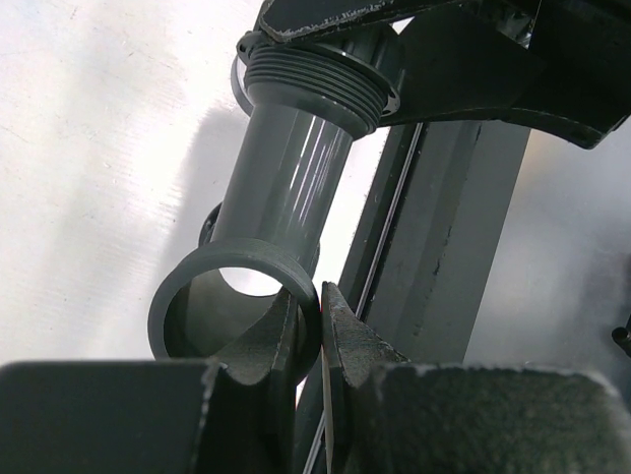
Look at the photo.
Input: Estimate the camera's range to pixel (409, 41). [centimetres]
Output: 19 centimetres
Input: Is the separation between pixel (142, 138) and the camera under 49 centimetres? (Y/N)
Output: Y
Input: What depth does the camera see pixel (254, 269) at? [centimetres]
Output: 13 centimetres
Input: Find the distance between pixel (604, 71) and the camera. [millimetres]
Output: 153 millimetres
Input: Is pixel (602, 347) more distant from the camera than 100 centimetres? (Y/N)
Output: N
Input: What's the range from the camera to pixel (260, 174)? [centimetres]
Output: 15 centimetres
